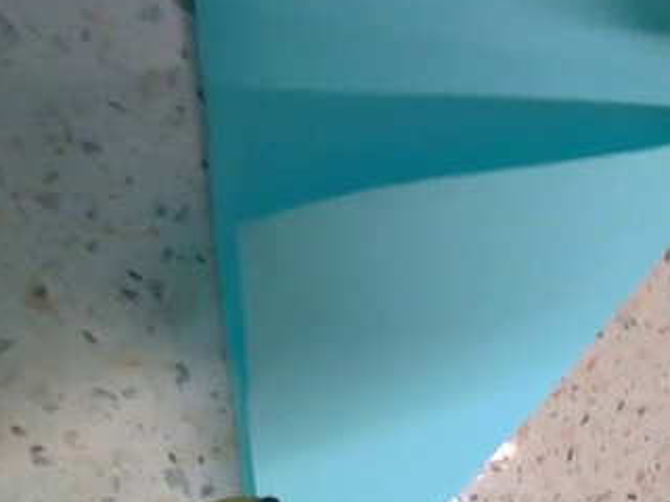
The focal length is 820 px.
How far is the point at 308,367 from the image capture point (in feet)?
0.492

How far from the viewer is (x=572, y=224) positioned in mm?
167

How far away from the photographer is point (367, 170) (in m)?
0.150

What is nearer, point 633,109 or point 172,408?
point 172,408

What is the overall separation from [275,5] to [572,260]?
0.079m

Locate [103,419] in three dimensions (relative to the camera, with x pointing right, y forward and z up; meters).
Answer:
(-0.037, 0.139, -0.027)

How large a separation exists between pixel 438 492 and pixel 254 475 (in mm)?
38

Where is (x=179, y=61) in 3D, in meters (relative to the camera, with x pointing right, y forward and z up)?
(-0.025, 0.137, 0.031)

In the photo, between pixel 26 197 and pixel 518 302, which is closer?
pixel 26 197

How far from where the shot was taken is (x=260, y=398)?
0.147 meters

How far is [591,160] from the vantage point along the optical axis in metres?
0.167

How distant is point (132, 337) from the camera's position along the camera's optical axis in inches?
5.47

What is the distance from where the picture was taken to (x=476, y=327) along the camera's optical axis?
162 mm

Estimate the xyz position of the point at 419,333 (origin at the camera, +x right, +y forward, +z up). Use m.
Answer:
(0.017, 0.157, -0.016)

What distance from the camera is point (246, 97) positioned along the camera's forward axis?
14.1 centimetres

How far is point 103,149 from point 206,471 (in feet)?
0.186

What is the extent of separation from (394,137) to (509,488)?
0.077 meters

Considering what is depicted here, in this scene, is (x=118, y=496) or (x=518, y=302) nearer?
(x=118, y=496)

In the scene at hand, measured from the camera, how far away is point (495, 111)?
158mm

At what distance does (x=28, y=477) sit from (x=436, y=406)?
72 millimetres

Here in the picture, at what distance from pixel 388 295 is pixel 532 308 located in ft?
0.108
